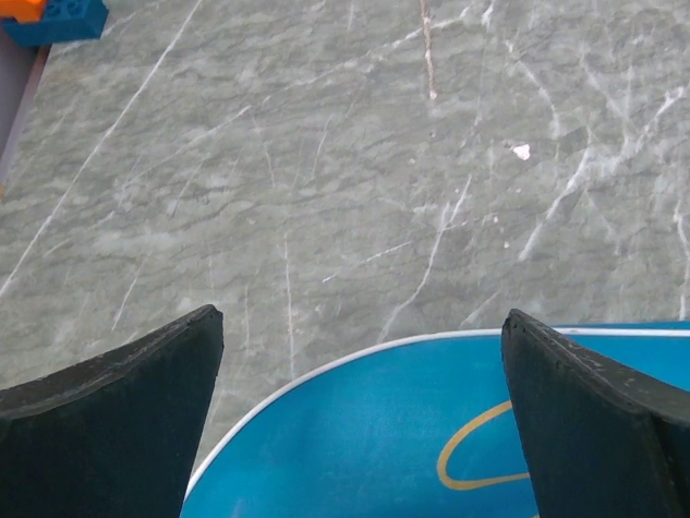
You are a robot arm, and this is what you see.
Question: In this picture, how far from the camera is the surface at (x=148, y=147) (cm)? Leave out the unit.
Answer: 31.1

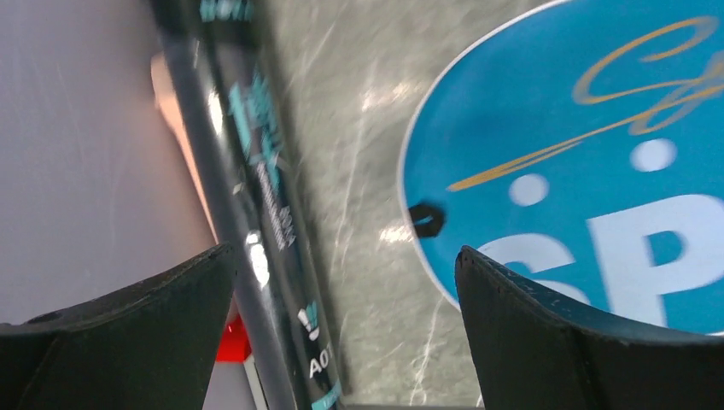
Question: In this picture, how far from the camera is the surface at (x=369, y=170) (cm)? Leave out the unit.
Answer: 29.4

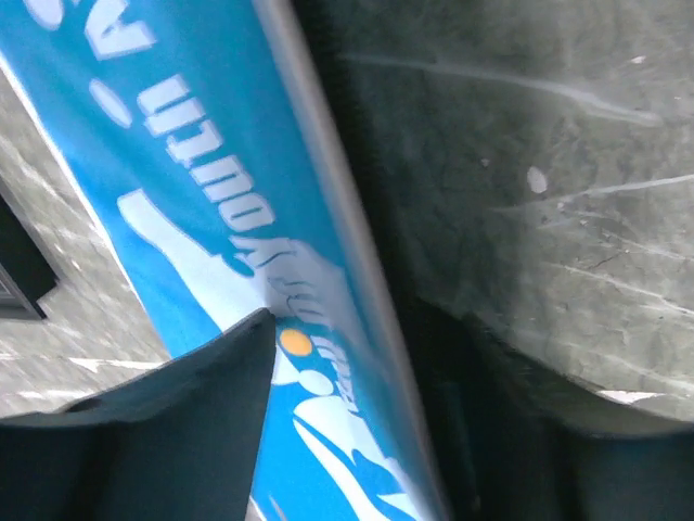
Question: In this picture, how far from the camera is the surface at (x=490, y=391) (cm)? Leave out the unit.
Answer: 9.5

